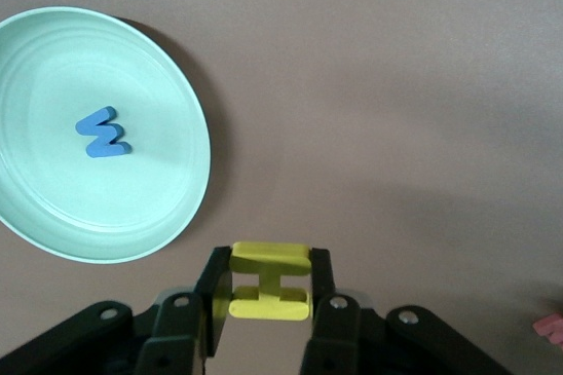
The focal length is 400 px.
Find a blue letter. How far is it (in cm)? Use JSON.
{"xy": [103, 134], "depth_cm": 30.8}
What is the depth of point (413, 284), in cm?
33.9
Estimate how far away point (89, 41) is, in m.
0.30
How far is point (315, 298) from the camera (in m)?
0.12
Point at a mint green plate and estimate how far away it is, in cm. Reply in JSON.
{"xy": [174, 103], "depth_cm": 30.3}
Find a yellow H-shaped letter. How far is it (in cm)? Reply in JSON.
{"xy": [269, 256], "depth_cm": 14.3}
